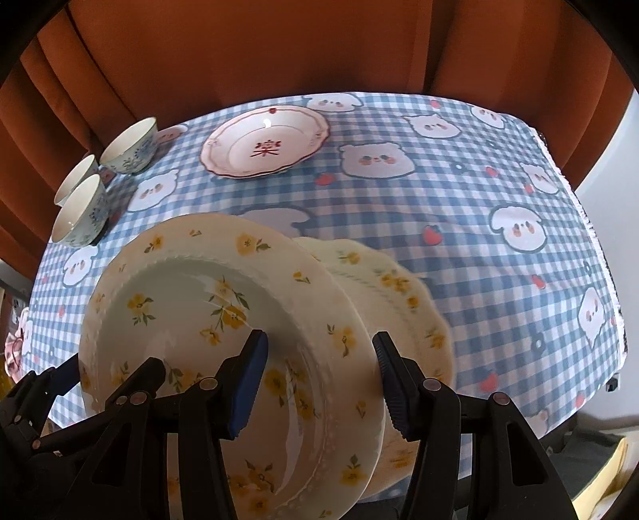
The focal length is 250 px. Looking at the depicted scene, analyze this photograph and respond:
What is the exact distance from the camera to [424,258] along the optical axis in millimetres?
229

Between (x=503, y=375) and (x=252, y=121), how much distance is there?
0.461 m

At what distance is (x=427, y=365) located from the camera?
16.5cm

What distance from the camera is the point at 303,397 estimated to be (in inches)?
4.11

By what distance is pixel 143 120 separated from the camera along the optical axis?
30.2cm

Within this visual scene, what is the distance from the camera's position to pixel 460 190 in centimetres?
26.8

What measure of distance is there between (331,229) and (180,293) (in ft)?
0.533

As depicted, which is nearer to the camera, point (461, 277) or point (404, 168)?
point (461, 277)

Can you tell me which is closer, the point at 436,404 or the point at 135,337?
the point at 436,404

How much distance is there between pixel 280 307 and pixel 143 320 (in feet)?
0.322

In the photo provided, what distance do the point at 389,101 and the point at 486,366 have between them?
44.4 centimetres

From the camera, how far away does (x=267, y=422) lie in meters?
0.110

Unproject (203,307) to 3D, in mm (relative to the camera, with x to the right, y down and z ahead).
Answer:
(-66, 19, 130)

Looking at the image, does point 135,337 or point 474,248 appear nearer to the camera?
point 135,337

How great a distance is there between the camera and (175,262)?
0.386 ft

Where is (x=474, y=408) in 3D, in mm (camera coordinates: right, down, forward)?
(55, 47, 64)

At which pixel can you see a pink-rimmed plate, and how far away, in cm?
[266,142], 31.3 cm

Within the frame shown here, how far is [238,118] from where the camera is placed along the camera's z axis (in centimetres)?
31.3
